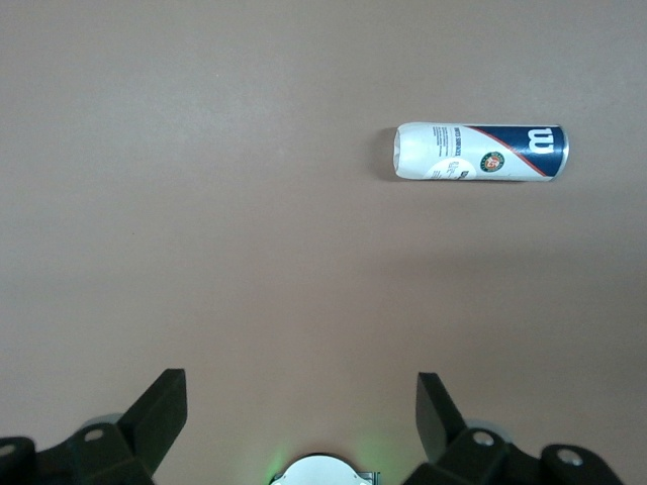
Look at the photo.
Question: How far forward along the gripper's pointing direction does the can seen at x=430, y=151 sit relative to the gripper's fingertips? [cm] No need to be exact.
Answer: 35

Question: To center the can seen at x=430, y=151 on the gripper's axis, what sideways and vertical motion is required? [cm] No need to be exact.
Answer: right: 14 and up: 15

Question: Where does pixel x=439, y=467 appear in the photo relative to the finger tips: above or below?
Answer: below

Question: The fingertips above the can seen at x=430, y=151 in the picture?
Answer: no

